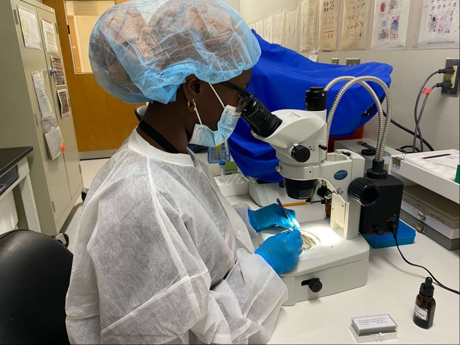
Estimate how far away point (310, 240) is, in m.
0.90
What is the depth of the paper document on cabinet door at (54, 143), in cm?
212.1
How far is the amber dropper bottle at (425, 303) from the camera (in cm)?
58.7
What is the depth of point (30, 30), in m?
1.90
